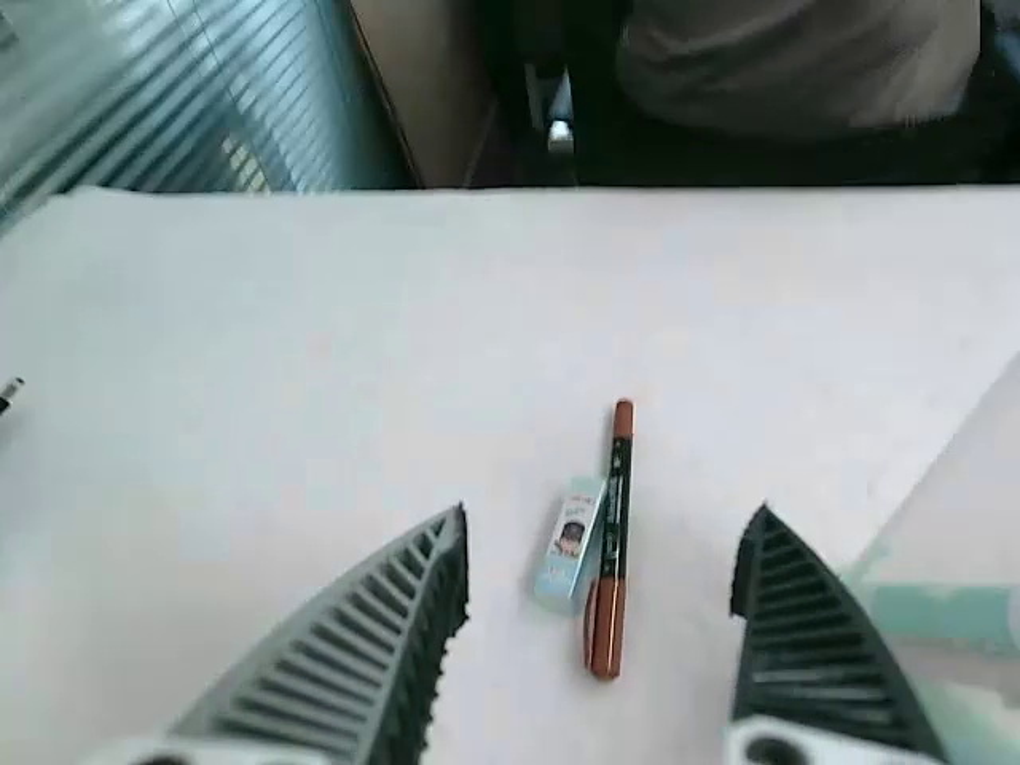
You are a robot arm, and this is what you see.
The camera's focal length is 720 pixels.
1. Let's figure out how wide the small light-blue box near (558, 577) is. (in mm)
17 mm
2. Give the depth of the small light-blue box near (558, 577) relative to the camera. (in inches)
11.7 in
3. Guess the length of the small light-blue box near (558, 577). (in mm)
60 mm
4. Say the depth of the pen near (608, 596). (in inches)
11.5 in
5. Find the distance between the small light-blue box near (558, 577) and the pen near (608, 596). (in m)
0.021 m
